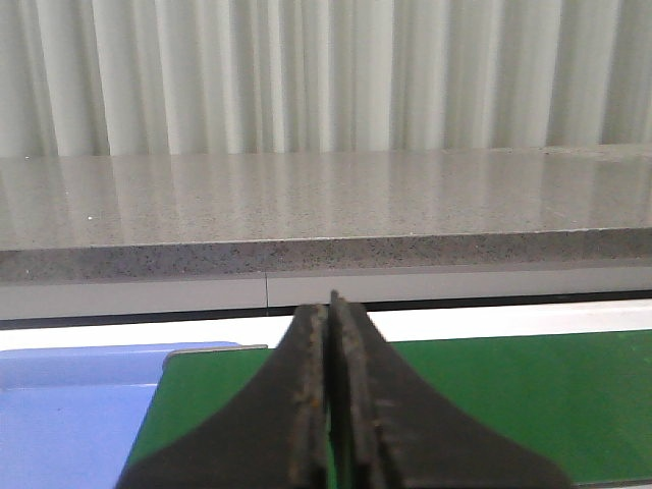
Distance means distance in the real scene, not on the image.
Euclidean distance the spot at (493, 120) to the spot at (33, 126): 967 mm.
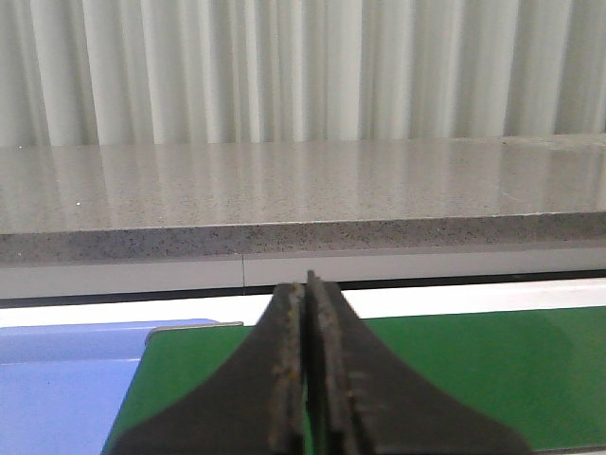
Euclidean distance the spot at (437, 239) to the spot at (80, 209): 464 mm.
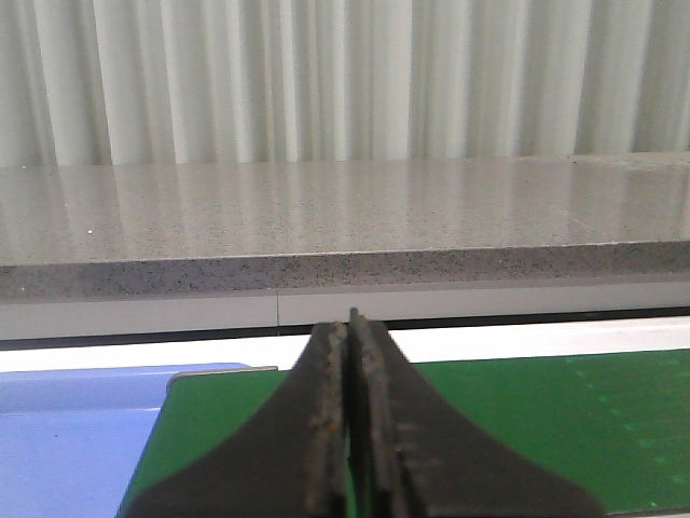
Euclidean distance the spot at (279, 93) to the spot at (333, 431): 1020 mm.
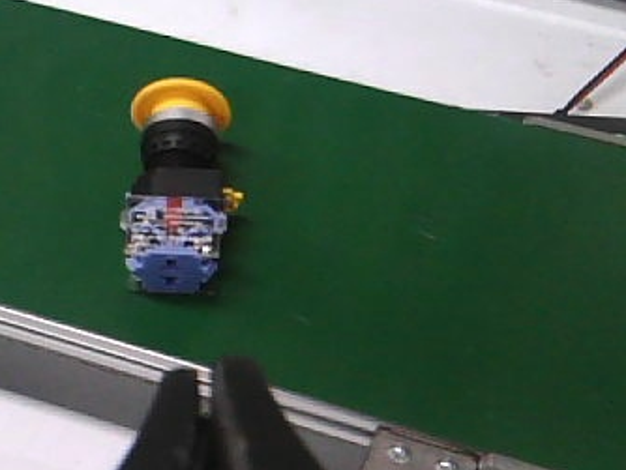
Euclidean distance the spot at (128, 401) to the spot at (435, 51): 262 mm.
